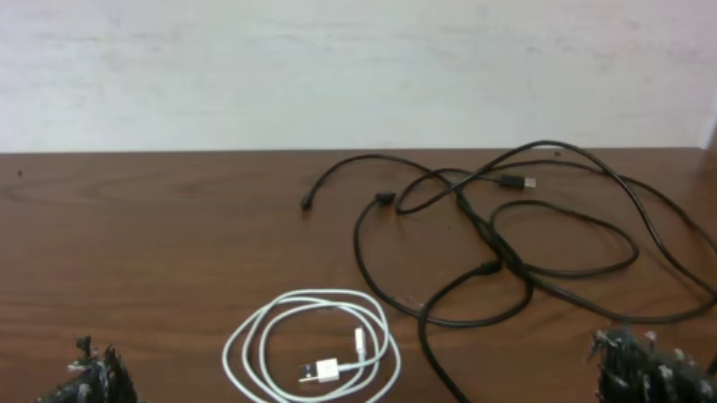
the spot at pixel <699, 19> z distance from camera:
57 centimetres
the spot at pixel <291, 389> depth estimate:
28 centimetres
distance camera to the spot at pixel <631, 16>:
57 centimetres
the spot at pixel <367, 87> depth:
58 centimetres
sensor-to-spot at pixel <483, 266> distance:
39 centimetres
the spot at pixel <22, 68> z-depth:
54 centimetres
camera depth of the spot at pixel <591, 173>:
57 centimetres
